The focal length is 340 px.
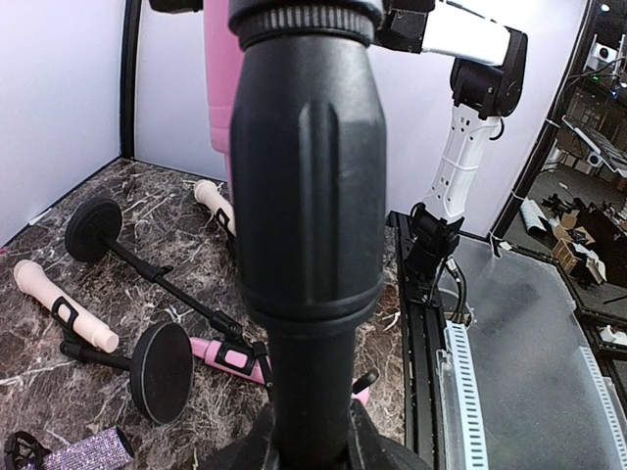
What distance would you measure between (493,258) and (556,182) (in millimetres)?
4676

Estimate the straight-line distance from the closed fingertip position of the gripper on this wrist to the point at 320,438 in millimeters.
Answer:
33

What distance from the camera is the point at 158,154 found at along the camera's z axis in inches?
32.99

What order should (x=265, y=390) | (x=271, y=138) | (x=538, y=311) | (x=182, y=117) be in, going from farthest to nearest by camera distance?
(x=182, y=117) → (x=538, y=311) → (x=265, y=390) → (x=271, y=138)

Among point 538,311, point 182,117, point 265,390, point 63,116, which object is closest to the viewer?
point 265,390

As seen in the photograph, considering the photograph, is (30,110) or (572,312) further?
(572,312)

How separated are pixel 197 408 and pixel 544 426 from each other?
0.518 metres

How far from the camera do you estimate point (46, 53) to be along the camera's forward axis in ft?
1.405

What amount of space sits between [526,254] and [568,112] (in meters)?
0.409

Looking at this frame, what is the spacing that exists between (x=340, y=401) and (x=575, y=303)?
919 mm

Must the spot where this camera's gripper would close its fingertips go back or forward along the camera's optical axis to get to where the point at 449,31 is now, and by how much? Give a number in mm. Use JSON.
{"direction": "forward", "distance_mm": 176}

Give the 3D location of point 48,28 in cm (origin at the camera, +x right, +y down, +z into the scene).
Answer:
(-47.1, -38.0, 40.5)

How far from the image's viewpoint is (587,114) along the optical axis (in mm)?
2314

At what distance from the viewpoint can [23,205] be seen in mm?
493

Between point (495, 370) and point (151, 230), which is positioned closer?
point (495, 370)

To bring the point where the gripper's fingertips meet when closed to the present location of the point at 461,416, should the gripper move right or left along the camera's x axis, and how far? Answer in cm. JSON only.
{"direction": "right", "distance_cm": 21.7}

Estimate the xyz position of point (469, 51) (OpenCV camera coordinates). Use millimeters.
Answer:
(179, -202, 298)

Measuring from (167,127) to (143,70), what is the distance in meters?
0.167

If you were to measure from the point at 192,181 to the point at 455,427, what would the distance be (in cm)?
70.3

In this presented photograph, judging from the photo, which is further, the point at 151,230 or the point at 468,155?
the point at 151,230

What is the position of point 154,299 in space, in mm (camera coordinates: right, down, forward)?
(-222, 92, 454)

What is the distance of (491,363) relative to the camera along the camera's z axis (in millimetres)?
477

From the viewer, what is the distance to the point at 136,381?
0.261m

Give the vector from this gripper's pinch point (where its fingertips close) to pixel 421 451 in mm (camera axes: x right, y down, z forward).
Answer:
(143, 215, 251)

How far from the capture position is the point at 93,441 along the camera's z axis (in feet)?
0.708

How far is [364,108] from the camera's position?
0.043 metres

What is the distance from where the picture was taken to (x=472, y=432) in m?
0.370
